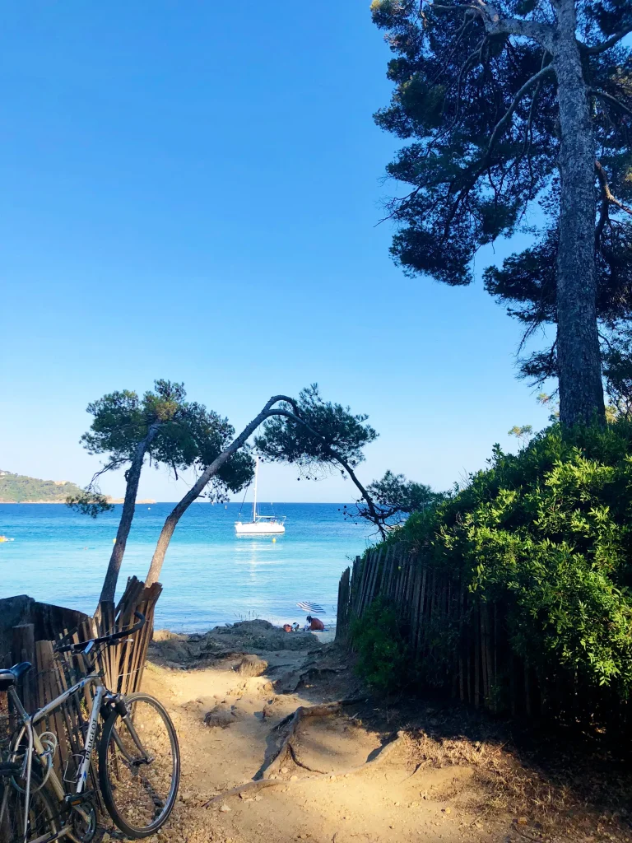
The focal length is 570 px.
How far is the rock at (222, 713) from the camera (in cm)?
599.2
